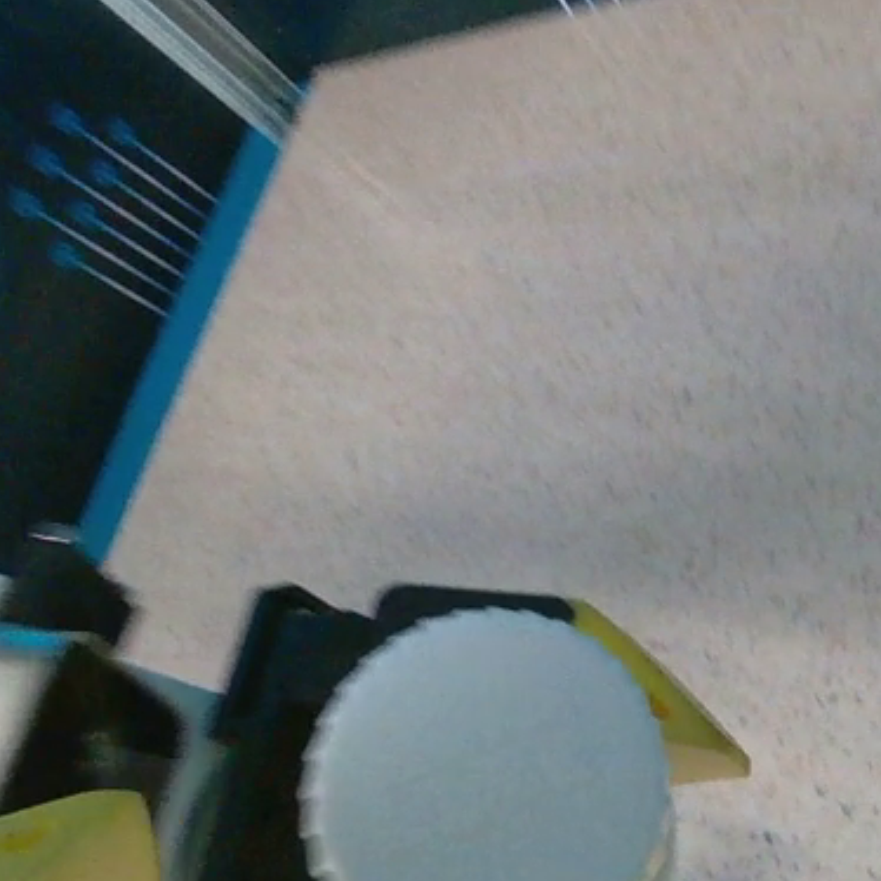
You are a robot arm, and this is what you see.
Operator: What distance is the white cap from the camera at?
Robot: Approximately 10.2 cm.
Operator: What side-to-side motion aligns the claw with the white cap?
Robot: Left: 0.5 cm.
